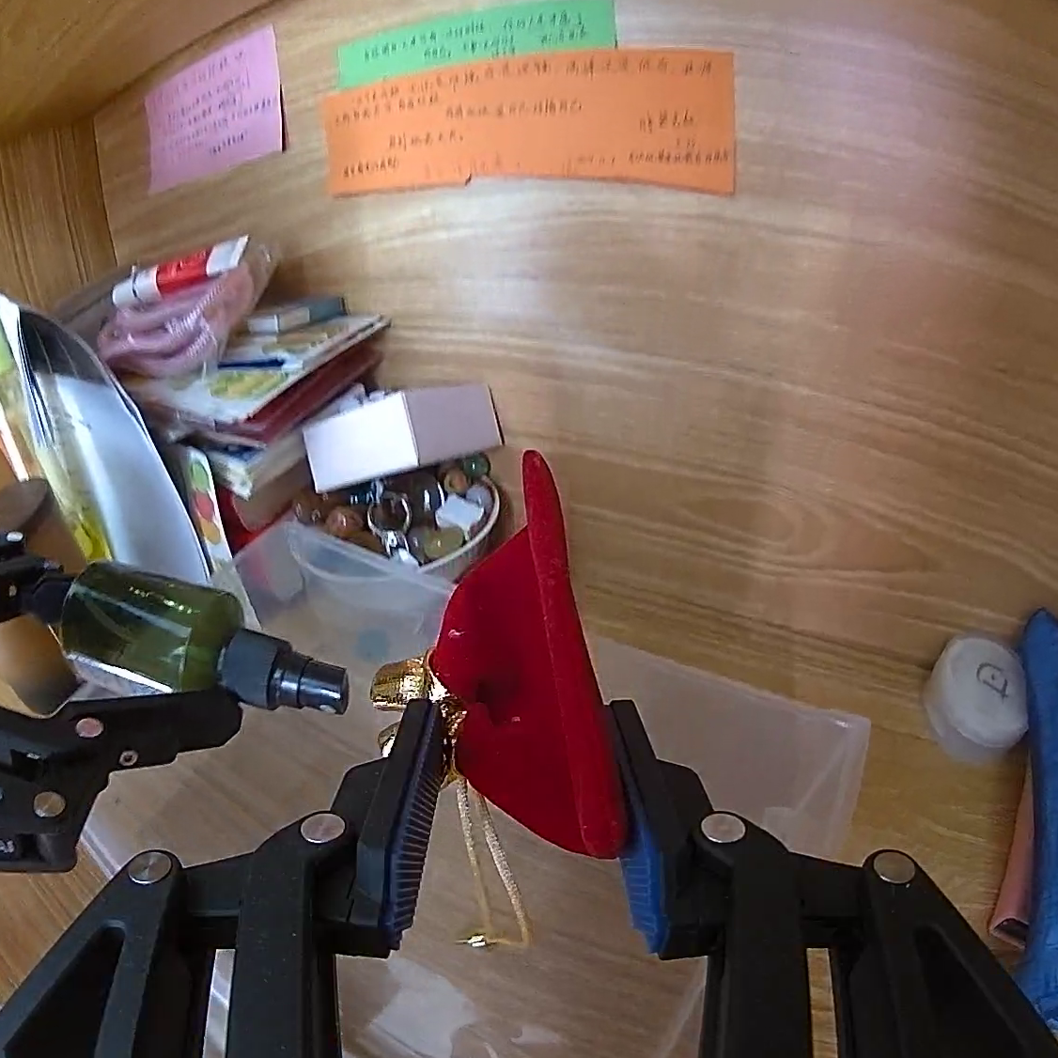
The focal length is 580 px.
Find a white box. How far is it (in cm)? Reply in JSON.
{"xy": [402, 437], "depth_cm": 24.3}
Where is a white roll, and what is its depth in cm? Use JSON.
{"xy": [980, 695], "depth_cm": 20.7}
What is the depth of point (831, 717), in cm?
15.7
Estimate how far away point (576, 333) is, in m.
0.25
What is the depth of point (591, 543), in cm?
32.0
